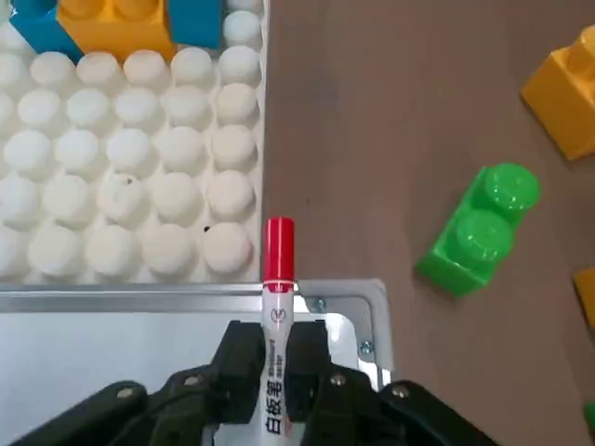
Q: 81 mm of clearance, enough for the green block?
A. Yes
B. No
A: A
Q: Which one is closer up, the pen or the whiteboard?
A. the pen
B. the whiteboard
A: A
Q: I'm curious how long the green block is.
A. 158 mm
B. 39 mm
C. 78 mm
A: C
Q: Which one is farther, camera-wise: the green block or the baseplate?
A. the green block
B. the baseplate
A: B
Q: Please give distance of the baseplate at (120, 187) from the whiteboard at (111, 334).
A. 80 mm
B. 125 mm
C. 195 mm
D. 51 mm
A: A
